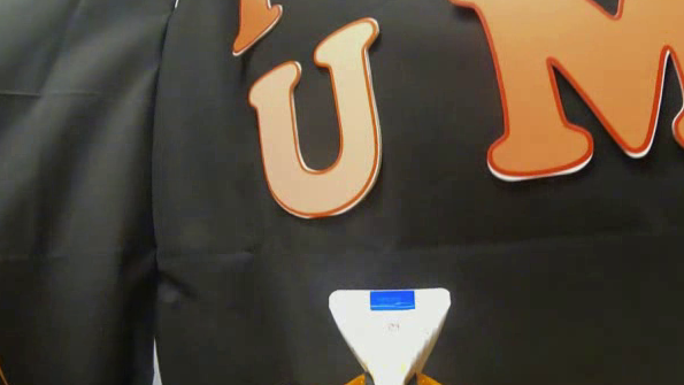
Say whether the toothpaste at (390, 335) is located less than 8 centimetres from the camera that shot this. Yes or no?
no
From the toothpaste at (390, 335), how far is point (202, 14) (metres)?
approximately 0.955 metres
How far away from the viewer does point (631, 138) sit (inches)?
approximately 11.0 inches
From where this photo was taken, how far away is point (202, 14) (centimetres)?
approximately 78.8 centimetres
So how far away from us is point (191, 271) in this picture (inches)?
approximately 25.5 inches
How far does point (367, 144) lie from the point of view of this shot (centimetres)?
approximately 49.6 centimetres
